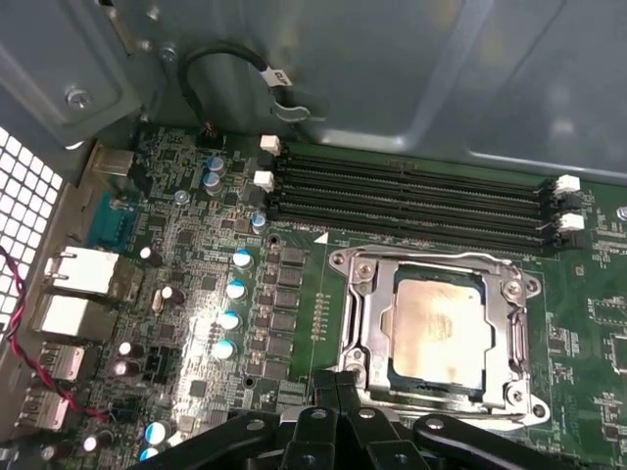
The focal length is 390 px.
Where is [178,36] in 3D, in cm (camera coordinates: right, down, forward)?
(-5.3, -8.1, 15.3)

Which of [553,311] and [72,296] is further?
[553,311]

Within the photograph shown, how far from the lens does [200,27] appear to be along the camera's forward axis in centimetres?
14.9

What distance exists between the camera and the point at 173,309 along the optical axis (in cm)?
17.6

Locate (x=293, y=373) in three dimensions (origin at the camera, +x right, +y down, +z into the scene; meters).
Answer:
(-0.008, 0.059, 0.170)

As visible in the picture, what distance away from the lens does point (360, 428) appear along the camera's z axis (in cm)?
10.7

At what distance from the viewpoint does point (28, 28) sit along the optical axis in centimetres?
11.0

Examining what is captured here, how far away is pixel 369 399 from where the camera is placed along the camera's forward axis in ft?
0.54

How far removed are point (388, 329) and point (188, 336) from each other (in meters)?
0.09

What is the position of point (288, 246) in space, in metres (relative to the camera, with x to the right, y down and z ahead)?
(-0.011, 0.003, 0.189)

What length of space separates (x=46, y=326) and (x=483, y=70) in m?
0.20

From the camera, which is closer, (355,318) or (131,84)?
(131,84)

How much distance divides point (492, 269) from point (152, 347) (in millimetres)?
158

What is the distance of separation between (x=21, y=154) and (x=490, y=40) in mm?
170

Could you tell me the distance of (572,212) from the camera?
19.9 centimetres

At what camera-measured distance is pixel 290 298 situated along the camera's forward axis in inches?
6.85

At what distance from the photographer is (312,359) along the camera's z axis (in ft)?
0.56

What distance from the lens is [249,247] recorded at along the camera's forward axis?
0.19 meters

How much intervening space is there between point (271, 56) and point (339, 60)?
28 millimetres

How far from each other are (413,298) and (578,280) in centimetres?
8.6
